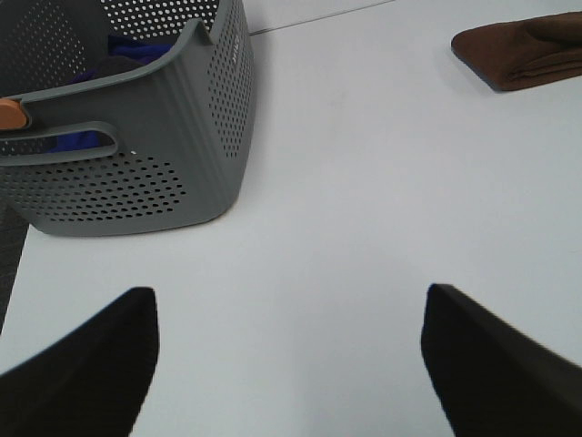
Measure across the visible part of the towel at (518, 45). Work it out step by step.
Actual size: about 8.0 cm
Edge pixels: (515, 21), (525, 89)
Size in pixels = sqrt((525 - 515)^2 + (89 - 21)^2) = 69 px
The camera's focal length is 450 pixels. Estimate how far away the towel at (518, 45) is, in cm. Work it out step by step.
Distance = focal length * actual size / size in pixels = 450 * 8.0 / 69 = 52.2 cm
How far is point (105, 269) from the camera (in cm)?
45.5
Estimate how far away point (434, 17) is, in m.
0.646
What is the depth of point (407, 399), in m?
0.334
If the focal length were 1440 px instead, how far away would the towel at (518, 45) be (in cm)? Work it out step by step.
Distance = focal length * actual size / size in pixels = 1440 * 8.0 / 69 = 167.0 cm
